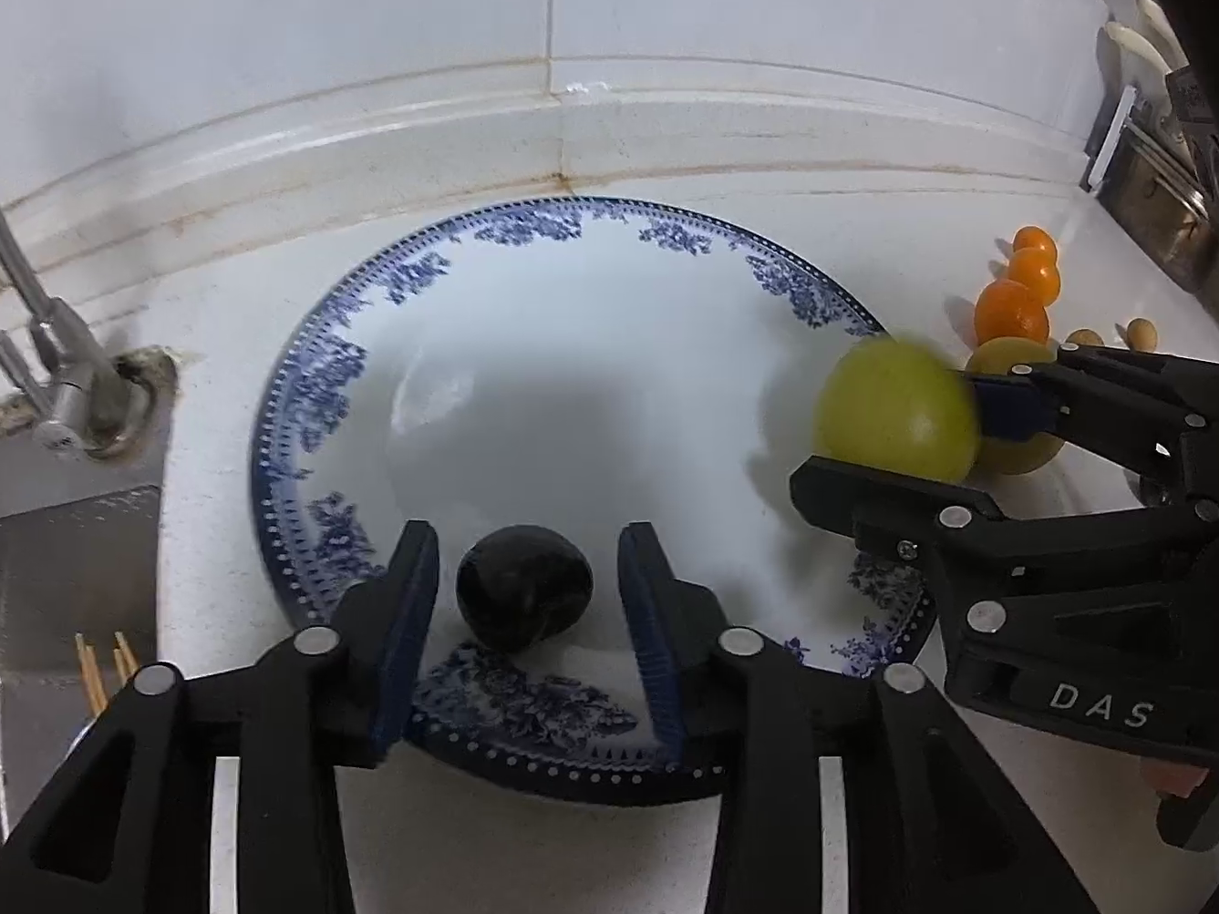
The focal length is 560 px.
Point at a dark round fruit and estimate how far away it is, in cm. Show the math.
Pixel: (524, 589)
Edge pixels: (462, 615), (584, 554)
Apparent size = √((584 - 462)² + (615 - 554)²) = 136 px
Actual size ≈ 2.8 cm
Distance = focal length · actual size / apparent size = 560 · 2.8 / 136 = 11.5 cm
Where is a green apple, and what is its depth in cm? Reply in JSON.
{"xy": [894, 410], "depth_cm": 11.4}
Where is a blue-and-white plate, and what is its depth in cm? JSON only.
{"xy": [371, 360], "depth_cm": 17.6}
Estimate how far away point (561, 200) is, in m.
0.229
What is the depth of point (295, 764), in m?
0.052
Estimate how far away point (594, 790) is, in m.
0.091
